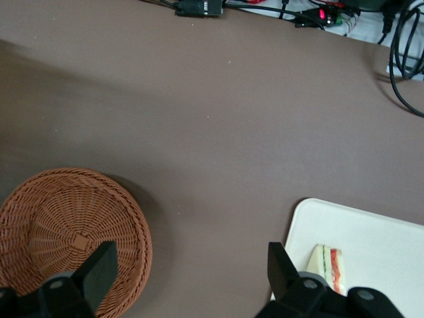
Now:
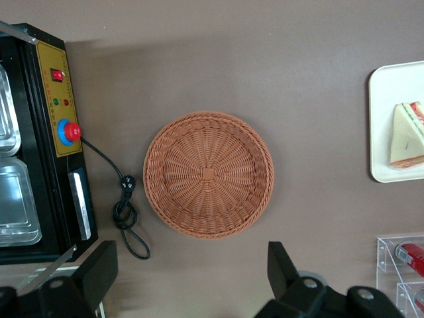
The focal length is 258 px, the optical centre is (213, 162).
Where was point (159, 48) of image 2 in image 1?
[85, 83]
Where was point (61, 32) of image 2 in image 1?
out of view
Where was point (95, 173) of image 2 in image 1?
out of view
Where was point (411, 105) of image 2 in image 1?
[331, 251]
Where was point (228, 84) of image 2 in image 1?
[145, 151]
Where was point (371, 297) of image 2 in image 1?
on the gripper
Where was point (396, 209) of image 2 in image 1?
out of view
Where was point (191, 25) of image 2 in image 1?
[129, 74]
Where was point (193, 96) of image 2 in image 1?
[102, 148]
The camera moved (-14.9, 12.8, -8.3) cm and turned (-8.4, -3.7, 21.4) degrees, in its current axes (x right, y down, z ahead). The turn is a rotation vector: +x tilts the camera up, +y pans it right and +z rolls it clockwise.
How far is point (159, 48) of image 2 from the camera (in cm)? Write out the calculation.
Match in image 1: (85, 83)
Lens distortion: small
Without the rotation = (85, 83) rotated by (8.4, 3.7, -21.4) degrees = (73, 95)
Shift in x = 73 - 159 = -86 px
Pixels from centre = 73 - 213 = -140 px
Depth = (focal length · move right - pixels from centre · move ahead) / shift = (258 · (-14.9) - (-140) · (-8.3)) / (-86) = (-3844.2 - 1162) / (-86) = -5006.2 / (-86) = 58.2 cm
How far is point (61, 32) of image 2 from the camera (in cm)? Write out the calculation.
Match in image 1: out of view, so can't triangulate
Estimated depth ≈ 58.1 cm
